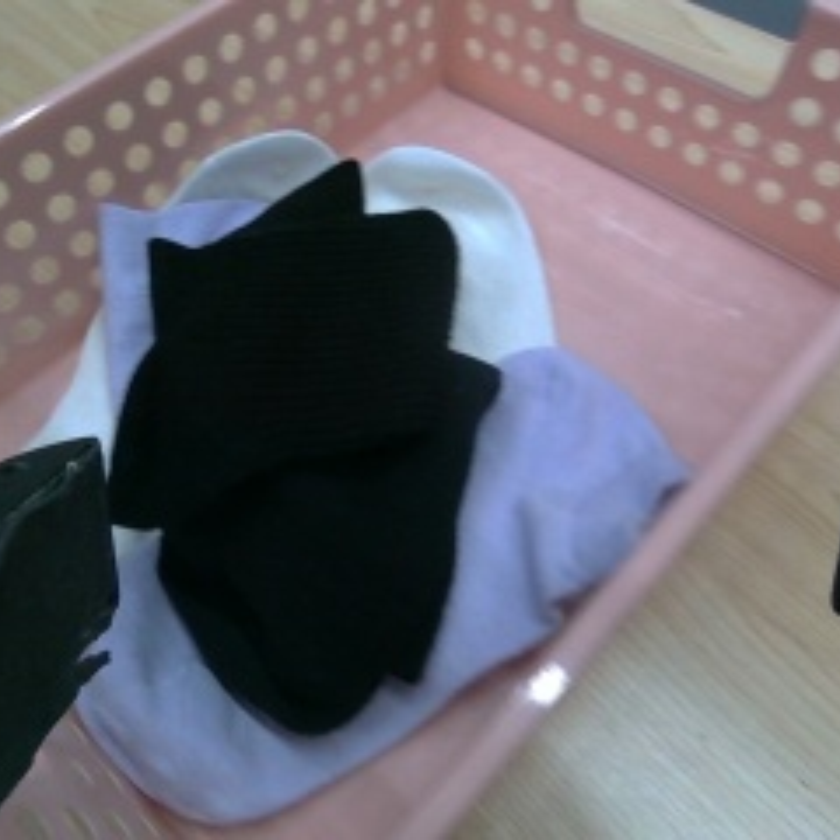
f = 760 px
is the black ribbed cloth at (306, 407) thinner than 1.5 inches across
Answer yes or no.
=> no
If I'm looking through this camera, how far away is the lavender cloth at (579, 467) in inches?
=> 8.8 inches
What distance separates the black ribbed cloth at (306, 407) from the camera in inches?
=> 7.9 inches
